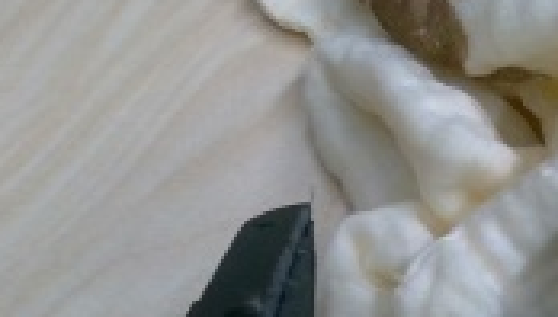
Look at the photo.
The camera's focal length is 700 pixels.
what depth is the spot at pixel (40, 232) at
around 0.152 m

Of the spot at pixel (386, 184) and the spot at pixel (168, 59), is the latter farther from the camera? (Y/N)
Y

Estimate the distance between the camera and the spot at pixel (415, 216).
around 0.131 m

Let me know whether the spot at pixel (264, 203) is farther from the camera than 0.08 m. (Y/N)
Y

